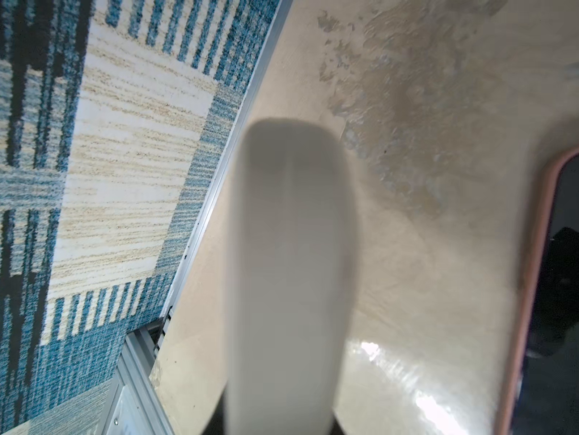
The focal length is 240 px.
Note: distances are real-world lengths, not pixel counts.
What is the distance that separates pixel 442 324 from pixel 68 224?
0.969 feet

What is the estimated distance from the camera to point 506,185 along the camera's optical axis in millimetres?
115

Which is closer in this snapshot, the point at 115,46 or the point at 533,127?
the point at 533,127

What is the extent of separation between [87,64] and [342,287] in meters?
0.230

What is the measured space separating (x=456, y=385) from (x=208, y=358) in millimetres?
211

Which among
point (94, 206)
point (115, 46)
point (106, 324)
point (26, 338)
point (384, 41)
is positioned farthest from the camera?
point (106, 324)

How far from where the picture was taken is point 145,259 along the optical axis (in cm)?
29.8

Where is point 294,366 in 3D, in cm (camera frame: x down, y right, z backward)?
(10.5, 0.3, -18.8)

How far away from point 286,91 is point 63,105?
163 mm

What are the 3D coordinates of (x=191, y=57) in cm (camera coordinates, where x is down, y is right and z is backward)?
(-13.4, -8.7, -20.9)

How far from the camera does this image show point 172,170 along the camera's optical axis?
254 millimetres

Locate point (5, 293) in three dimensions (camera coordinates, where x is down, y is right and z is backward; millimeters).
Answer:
(65, -257, -205)

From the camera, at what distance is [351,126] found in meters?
0.152

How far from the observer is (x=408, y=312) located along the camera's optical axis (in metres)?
0.141

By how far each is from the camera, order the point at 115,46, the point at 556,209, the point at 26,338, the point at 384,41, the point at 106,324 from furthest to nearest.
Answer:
the point at 106,324 > the point at 26,338 > the point at 115,46 > the point at 384,41 > the point at 556,209

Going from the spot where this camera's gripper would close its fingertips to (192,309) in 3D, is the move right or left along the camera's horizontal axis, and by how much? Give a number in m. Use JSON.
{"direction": "left", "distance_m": 0.100}

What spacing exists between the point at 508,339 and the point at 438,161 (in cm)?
8.3

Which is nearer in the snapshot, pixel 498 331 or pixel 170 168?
pixel 498 331

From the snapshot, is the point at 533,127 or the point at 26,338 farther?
the point at 26,338

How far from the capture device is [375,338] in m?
0.152

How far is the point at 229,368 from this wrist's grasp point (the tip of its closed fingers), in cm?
16.5

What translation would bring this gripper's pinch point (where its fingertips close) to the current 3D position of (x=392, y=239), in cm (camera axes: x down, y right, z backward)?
(-3.7, 6.4, -4.7)

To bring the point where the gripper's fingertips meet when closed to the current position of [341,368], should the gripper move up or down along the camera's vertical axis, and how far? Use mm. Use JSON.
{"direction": "down", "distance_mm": 45}

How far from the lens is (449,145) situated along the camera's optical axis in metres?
0.126

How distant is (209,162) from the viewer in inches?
11.13

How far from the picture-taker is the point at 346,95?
5.98 inches
